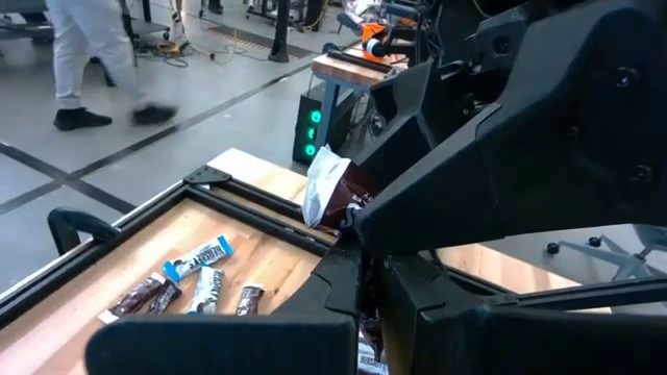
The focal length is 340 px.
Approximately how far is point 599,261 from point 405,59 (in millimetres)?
1784

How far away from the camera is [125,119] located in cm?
244.5

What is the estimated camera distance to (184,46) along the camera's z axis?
389.0 centimetres

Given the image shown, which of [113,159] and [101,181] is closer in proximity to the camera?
[101,181]

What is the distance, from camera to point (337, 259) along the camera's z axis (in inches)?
3.24

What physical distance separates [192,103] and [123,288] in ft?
8.91

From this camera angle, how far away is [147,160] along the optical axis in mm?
2077

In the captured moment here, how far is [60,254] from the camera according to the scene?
487 millimetres

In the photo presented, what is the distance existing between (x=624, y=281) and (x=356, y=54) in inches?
58.65

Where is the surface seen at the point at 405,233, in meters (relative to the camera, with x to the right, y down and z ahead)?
(0.018, 0.011, 0.086)

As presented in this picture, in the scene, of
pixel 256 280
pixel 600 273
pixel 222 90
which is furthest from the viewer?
pixel 222 90

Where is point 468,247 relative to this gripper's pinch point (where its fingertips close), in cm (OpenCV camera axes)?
(23.3, 8.6, 50.6)

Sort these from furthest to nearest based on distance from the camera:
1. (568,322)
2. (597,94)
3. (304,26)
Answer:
(304,26) → (597,94) → (568,322)

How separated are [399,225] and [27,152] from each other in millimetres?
2589

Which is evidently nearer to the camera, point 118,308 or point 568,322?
point 568,322

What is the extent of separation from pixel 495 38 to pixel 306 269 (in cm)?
43.1

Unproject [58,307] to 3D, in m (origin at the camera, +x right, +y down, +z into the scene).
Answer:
(-0.323, 0.137, 0.389)

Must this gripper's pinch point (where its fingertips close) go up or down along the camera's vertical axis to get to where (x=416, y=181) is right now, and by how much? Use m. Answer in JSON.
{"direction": "up", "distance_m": 0.021}

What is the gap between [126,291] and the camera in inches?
16.60

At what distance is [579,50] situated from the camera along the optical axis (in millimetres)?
78

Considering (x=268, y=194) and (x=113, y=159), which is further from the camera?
(x=113, y=159)

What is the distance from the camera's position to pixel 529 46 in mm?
92

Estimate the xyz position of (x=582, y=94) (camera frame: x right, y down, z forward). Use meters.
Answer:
(0.062, -0.024, 0.084)

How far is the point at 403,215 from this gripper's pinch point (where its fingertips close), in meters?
0.03

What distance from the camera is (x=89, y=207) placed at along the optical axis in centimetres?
167.0

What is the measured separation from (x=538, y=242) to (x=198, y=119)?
2.58 m

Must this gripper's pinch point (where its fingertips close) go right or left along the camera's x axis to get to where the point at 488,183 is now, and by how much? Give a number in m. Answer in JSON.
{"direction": "right", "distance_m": 0.028}
